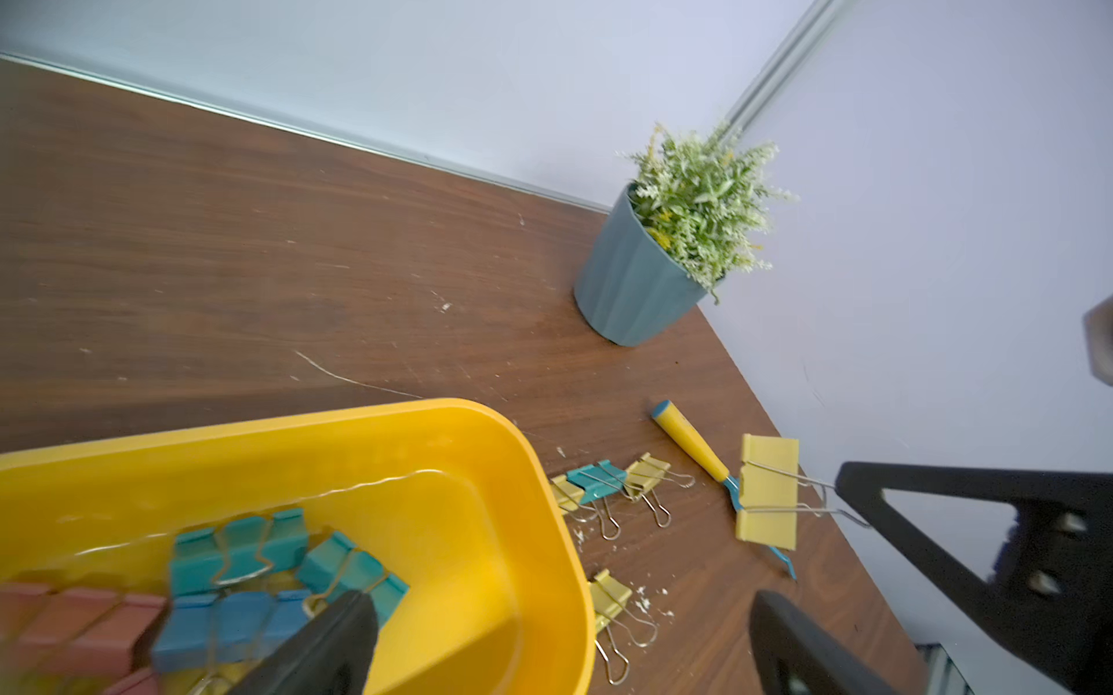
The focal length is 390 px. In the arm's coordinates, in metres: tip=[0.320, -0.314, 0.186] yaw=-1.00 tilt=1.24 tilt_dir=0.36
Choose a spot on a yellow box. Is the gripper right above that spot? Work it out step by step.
Yellow box: at (423, 476)
Where the gripper would land: (392, 672)
Error right in the picture ≈ -0.007 m, ignoring height (the point only appears right of the landing spot because of the viewpoint)
Error up in the picture ≈ 0.100 m
Picture right, in the arm's axes = (cos(yaw), sin(yaw)) = (cos(-1.00), sin(-1.00)) = (0.540, -0.841)
Picture up, in the arm's axes = (-sin(yaw), cos(yaw)) = (0.841, 0.540)
Move = error right × picture right + error up × picture up = -0.007 × (0.540, -0.841) + 0.100 × (0.841, 0.540) = (0.080, 0.060) m
Goal = tip + move = (0.320, -0.314) + (0.080, 0.060) = (0.400, -0.254) m
Distance to move = √(0.080² + 0.060²) = 0.100 m
Lined up (within 0.02 m)? 0.100 ≥ 0.02, so no
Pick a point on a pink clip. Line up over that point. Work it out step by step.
Pink clip: at (102, 653)
Where the gripper would land: (392, 672)
Error right in the picture ≈ -0.113 m
Error up in the picture ≈ -0.001 m
Picture right, in the arm's axes = (cos(yaw), sin(yaw)) = (cos(-1.00), sin(-1.00)) = (0.540, -0.841)
Picture up, in the arm's axes = (-sin(yaw), cos(yaw)) = (0.841, 0.540)
Move = error right × picture right + error up × picture up = -0.113 × (0.540, -0.841) + (-0.001) × (0.841, 0.540) = (-0.062, 0.094) m
Goal = tip + move = (0.320, -0.314) + (-0.062, 0.094) = (0.258, -0.220) m
Distance to move = √((-0.062)² + 0.094²) = 0.113 m
Lined up before the move (within 0.02 m)? 0.113 ≥ 0.02, so no
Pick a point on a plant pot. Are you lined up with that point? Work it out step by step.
Plant pot: at (635, 291)
Where the gripper would land: (392, 672)
Error right in the picture ≈ 0.137 m
Error up in the picture ≈ 0.288 m
Picture right, in the arm's axes = (cos(yaw), sin(yaw)) = (cos(-1.00), sin(-1.00)) = (0.540, -0.841)
Picture up, in the arm's axes = (-sin(yaw), cos(yaw)) = (0.841, 0.540)
Move = error right × picture right + error up × picture up = 0.137 × (0.540, -0.841) + 0.288 × (0.841, 0.540) = (0.316, 0.040) m
Goal = tip + move = (0.320, -0.314) + (0.316, 0.040) = (0.636, -0.274) m
Distance to move = √(0.316² + 0.040²) = 0.319 m
Lined up (within 0.02 m)? 0.319 ≥ 0.02, so no
